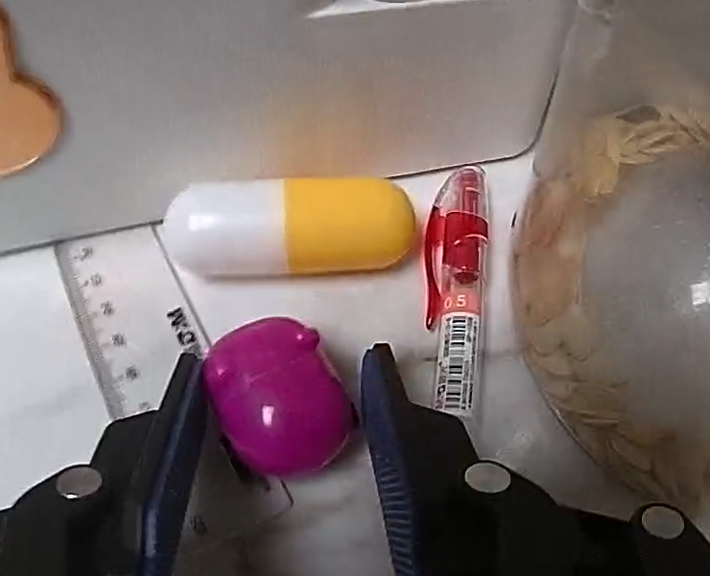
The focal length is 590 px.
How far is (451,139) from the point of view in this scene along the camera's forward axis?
0.460 feet

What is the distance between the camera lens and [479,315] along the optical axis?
0.444 feet

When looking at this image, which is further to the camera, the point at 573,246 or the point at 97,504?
the point at 573,246

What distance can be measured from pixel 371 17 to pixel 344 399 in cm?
7.6

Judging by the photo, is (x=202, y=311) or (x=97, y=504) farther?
(x=202, y=311)

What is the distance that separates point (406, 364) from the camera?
0.132m

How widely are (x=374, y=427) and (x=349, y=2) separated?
8.3cm

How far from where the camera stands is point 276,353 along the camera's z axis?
114 millimetres

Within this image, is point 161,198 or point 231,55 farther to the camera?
point 161,198

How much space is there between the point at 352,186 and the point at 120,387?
0.235 feet

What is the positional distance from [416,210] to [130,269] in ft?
0.248

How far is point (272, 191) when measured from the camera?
0.132 m

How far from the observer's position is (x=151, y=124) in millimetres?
116

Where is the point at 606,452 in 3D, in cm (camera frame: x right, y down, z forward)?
(5.5, 3.6, 11.7)

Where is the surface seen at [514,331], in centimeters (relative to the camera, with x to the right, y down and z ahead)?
(3.8, 1.1, 13.6)

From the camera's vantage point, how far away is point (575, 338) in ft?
0.411

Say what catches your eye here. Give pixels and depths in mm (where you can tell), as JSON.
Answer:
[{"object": "white-and-yellow capsule", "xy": [291, 227], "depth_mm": 128}, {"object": "magenta pig-shaped capsule", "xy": [281, 409], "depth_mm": 109}, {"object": "clear ruler", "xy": [118, 323]}, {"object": "white bunny-marked box", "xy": [89, 45], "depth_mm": 96}, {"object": "red pen", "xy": [454, 275], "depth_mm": 136}]

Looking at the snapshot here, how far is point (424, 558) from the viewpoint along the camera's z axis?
2.92 inches
